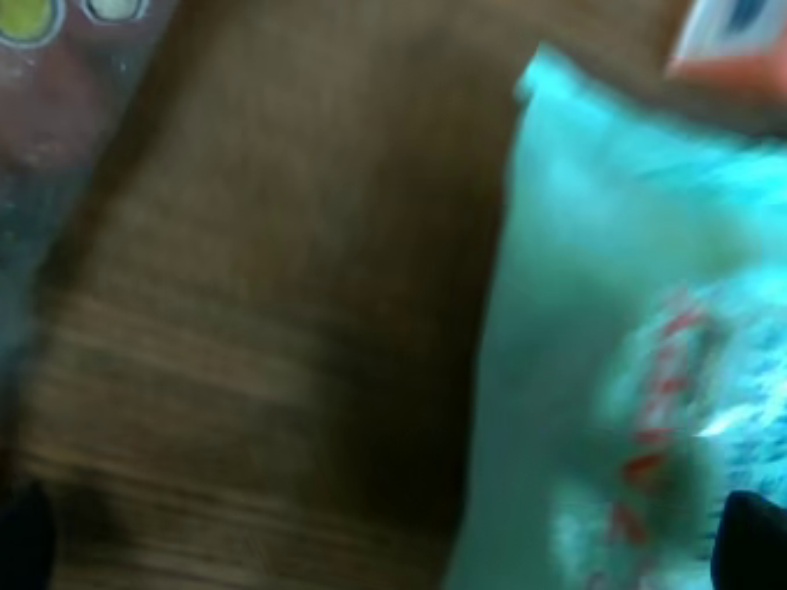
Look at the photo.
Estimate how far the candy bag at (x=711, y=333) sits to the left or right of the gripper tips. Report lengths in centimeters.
Right by 4.1 cm

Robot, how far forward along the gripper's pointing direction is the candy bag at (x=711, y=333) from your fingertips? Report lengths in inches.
0.3 in

